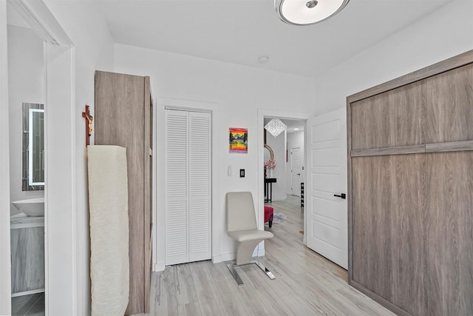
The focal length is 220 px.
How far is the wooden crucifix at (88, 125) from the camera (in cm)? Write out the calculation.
Edge pixels: (85, 106), (90, 143)
Actual span ≈ 26.4 cm
Span in the image = √((90 - 85)² + (143 - 106)²) = 37 px
Distance = focal length × actual span / span in the image = 220 × 26.4 / 37 = 157.0 cm
